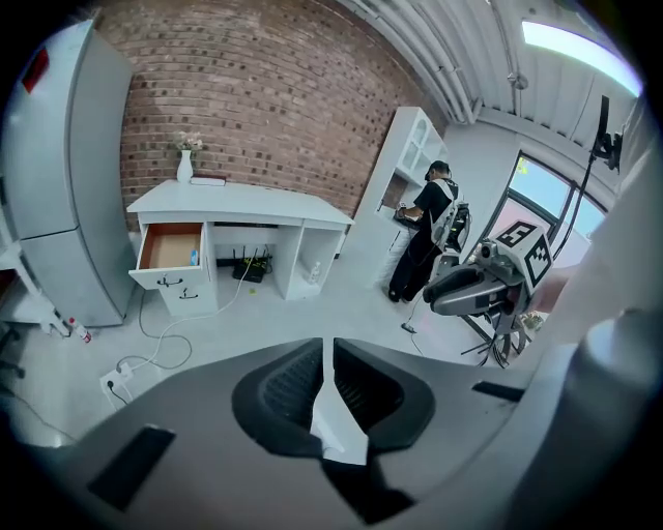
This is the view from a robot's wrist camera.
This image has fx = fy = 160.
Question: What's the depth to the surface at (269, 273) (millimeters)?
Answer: 1563 millimeters.

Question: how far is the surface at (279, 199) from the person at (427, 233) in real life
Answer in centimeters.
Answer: 140.4 centimeters.

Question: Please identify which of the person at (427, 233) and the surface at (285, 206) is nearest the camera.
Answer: The surface at (285, 206).

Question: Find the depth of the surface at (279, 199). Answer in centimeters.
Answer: 103.2 centimeters.

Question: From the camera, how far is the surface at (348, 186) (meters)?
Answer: 1.703 meters.

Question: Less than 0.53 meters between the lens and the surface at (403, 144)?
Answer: No.

